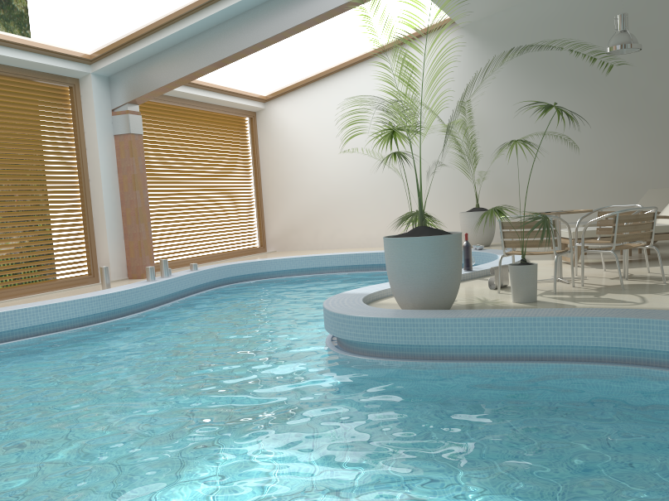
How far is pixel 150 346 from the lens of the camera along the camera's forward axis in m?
6.87

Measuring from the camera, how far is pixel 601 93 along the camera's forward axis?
13.2 m

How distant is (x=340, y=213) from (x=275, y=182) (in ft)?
5.32

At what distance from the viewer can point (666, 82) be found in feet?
41.9

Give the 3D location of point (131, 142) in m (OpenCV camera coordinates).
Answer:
(-3.03, -1.61, 11.18)

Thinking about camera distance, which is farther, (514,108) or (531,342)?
(514,108)

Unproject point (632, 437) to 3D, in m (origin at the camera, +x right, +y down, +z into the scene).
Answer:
(1.43, 0.90, 3.44)

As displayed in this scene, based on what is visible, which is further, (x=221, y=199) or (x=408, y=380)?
(x=221, y=199)

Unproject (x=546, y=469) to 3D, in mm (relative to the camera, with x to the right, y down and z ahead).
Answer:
(919, 952, 3124)

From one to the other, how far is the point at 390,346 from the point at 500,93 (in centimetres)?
946

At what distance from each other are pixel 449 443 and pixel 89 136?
8.91 m

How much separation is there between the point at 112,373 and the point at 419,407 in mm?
2738

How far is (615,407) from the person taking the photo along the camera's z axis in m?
3.94

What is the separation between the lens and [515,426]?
12.3 ft

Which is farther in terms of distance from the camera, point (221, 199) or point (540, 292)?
point (221, 199)

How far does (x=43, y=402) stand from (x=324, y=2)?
6714mm

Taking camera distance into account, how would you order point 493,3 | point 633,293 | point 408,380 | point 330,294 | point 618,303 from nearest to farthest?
point 408,380 < point 618,303 < point 633,293 < point 330,294 < point 493,3

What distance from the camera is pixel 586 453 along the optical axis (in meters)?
3.28

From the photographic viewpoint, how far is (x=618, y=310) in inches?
198

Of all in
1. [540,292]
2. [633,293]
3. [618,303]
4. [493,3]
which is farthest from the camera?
[493,3]

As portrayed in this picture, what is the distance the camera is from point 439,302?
5936 mm

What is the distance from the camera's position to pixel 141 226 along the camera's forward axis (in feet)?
37.1

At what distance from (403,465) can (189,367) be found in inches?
114
